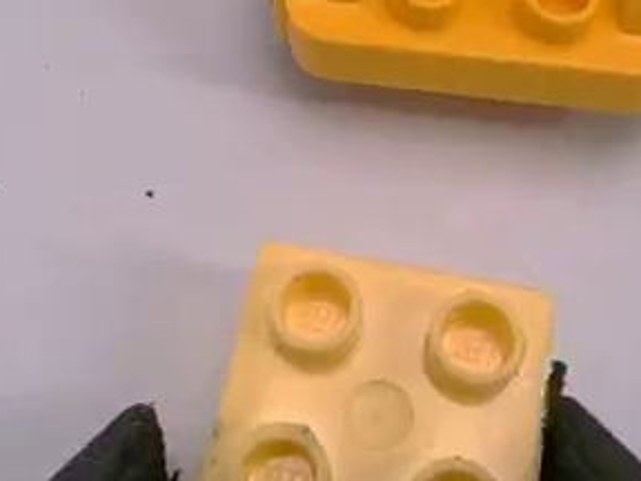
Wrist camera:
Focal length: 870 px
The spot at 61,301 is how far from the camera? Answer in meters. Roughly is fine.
0.11
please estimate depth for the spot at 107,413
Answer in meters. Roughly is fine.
0.11
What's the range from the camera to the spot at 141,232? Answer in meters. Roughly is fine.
0.12
